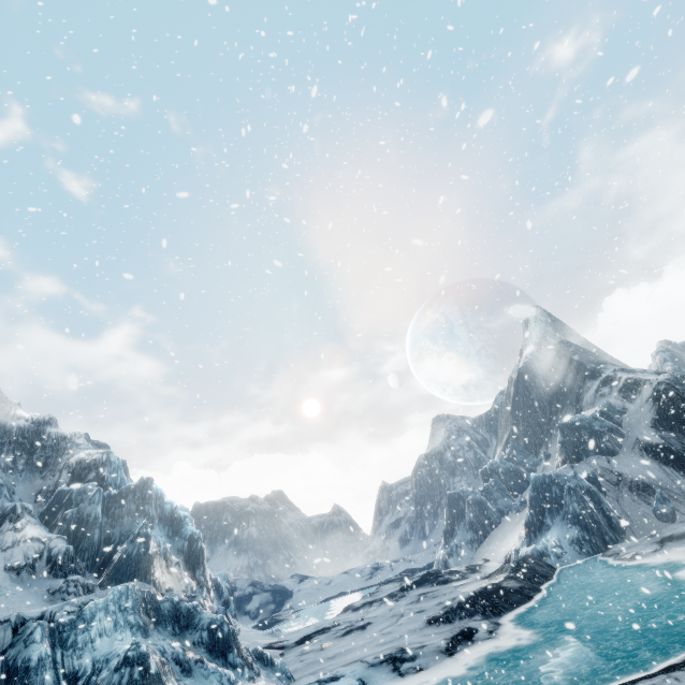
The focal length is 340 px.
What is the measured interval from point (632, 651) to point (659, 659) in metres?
1.19

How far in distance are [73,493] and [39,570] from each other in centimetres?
771

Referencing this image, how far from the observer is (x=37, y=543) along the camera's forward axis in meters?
23.0

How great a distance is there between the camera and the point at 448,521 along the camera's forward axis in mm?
41084

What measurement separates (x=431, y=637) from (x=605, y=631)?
6788 millimetres

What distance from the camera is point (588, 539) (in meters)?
24.1

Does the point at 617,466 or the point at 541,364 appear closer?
the point at 617,466

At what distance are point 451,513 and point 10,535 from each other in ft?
134

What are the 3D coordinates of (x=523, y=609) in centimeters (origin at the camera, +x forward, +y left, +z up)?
(1604, -848, -1249)

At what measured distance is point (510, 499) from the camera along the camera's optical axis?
4111cm

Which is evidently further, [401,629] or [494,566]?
[494,566]

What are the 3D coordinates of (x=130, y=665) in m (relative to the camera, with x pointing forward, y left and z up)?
(10.43, 6.43, -9.81)

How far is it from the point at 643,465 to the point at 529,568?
51.8 feet

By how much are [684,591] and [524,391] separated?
44.6 meters

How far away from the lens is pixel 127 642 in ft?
39.9

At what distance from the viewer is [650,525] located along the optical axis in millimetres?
24116

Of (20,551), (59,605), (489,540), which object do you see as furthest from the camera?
(489,540)

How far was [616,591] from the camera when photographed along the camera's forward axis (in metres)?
15.6

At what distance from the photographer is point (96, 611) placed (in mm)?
12857

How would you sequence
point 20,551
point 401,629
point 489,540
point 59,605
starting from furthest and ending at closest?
point 489,540, point 20,551, point 401,629, point 59,605

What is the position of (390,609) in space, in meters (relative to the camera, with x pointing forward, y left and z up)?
(23.85, -3.35, -18.57)

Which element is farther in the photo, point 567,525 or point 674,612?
point 567,525

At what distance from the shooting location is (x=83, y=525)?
2575 cm
